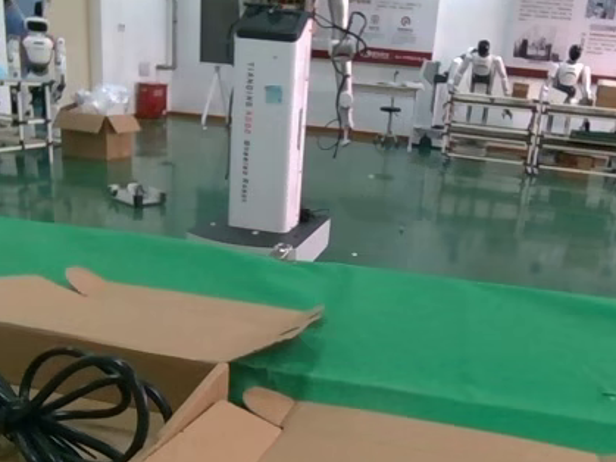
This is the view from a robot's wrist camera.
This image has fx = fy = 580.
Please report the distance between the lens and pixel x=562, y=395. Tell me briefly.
About 0.50 meters from the camera.
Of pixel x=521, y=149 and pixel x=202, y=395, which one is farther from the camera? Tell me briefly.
Pixel x=521, y=149, by depth.
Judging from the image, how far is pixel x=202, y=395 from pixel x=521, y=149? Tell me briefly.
Around 6.37 meters, point to point.
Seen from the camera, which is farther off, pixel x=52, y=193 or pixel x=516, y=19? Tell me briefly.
It would be pixel x=516, y=19.
